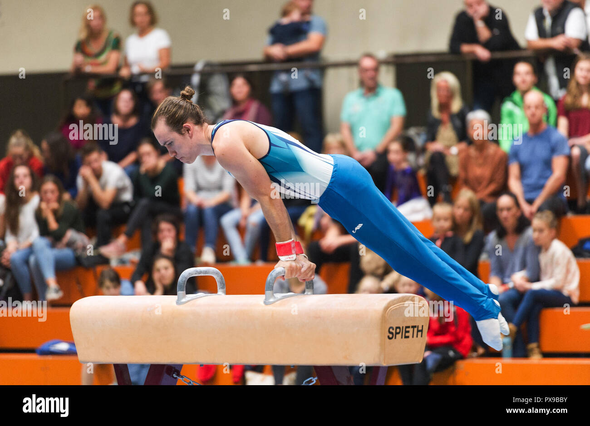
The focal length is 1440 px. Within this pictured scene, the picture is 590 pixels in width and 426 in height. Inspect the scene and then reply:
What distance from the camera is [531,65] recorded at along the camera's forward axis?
13570mm

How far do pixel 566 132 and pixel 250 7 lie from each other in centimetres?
669

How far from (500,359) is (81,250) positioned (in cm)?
482

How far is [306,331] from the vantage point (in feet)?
21.4

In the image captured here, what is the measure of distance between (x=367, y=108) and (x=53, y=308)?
363cm

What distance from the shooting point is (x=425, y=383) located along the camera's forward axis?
34.8 ft

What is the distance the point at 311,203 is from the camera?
45.2ft

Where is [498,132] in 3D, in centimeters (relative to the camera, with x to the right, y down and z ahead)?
(193, -77, 1376)

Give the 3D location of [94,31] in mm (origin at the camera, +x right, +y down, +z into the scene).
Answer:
(-2253, -2032, 16203)

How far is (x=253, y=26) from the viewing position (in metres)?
18.8

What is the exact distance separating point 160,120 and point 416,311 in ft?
4.97

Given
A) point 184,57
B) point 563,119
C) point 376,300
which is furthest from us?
point 184,57

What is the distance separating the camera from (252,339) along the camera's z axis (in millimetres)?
6703

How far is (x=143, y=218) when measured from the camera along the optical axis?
1402 centimetres

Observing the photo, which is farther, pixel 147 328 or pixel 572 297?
pixel 572 297

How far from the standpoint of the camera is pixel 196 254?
573 inches

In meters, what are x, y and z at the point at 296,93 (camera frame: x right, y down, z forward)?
(0.02, -1.23, 14.81)

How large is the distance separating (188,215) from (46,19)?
6.07m

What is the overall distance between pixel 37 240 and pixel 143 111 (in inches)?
107

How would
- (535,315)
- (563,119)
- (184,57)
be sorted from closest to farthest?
(535,315)
(563,119)
(184,57)

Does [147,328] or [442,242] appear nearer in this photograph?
[147,328]

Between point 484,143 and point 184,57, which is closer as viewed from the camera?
point 484,143

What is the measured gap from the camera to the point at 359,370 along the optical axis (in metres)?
10.9
